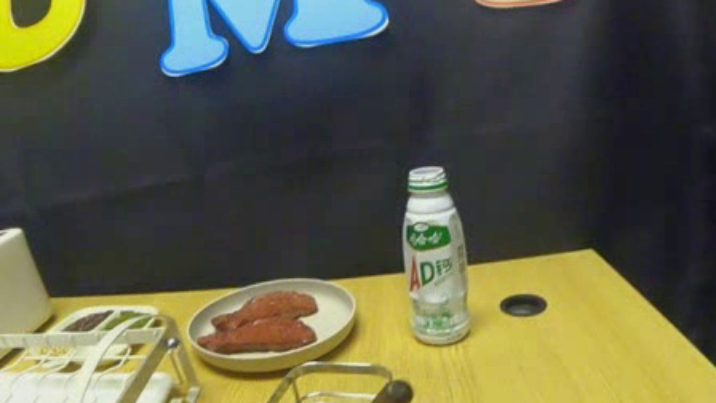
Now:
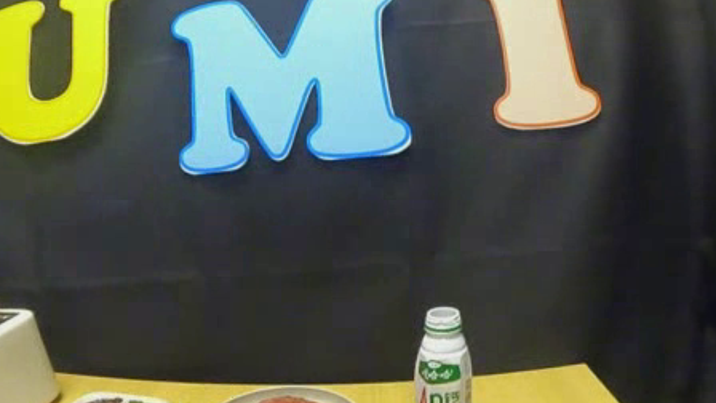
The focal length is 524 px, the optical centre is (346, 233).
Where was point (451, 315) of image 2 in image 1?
[434, 173]
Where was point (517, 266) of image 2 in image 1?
[510, 148]
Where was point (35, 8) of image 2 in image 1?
out of view
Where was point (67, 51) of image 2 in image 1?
out of view
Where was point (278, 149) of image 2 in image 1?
[257, 42]
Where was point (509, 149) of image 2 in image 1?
[490, 28]
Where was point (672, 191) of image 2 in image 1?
[665, 72]
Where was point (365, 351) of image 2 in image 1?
[359, 241]
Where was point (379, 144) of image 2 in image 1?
[357, 27]
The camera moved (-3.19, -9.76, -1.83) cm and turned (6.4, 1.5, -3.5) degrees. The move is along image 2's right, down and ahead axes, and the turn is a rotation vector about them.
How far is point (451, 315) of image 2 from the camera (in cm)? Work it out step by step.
Match in image 1: (434, 173)
Lens distortion: too large to triangulate
Depth ~ 50.4 cm
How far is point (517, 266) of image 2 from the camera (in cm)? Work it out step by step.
Match in image 1: (510, 148)
Lens distortion: too large to triangulate
Depth ~ 72.7 cm
